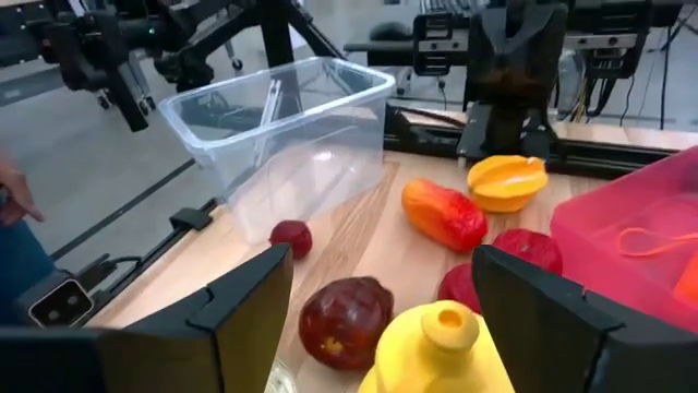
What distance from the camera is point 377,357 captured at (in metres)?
0.122

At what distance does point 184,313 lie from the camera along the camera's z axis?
64mm

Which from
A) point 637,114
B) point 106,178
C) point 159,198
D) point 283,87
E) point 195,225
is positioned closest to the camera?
point 195,225

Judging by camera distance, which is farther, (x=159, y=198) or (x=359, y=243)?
(x=159, y=198)

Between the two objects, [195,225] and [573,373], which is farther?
[195,225]

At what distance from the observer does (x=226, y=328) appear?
0.063 meters

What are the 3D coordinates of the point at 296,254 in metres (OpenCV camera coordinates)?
(-0.059, 0.063, 0.396)

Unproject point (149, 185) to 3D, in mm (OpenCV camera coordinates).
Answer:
(-1194, -81, 2116)

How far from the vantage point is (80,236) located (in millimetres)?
1749

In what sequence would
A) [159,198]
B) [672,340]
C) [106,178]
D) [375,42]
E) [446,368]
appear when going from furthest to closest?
[106,178]
[159,198]
[375,42]
[446,368]
[672,340]

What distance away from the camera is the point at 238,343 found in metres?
0.068

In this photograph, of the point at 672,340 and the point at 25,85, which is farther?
the point at 25,85

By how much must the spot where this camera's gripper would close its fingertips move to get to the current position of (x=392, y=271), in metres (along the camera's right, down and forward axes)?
(0.036, 0.060, 0.275)

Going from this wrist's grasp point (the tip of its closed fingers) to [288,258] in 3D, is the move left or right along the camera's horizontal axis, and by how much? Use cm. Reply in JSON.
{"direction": "left", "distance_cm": 2.8}

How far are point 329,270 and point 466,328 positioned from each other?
29.6 centimetres

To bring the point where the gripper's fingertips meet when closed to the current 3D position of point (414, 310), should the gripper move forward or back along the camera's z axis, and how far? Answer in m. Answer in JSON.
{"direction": "forward", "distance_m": 0.022}

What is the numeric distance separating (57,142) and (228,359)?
326.9 centimetres

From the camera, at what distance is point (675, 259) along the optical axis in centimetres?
36.3

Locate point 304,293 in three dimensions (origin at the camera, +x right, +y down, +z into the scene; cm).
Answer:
(-4.6, 9.8, 37.0)

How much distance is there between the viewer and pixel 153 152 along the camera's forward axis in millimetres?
2469

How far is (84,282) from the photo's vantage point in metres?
0.361

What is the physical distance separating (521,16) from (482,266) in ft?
0.958

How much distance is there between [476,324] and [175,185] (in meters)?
2.267

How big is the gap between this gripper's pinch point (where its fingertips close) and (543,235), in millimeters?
280

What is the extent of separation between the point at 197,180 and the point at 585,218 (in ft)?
6.898

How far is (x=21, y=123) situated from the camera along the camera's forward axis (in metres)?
2.375

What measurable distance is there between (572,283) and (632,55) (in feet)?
1.030
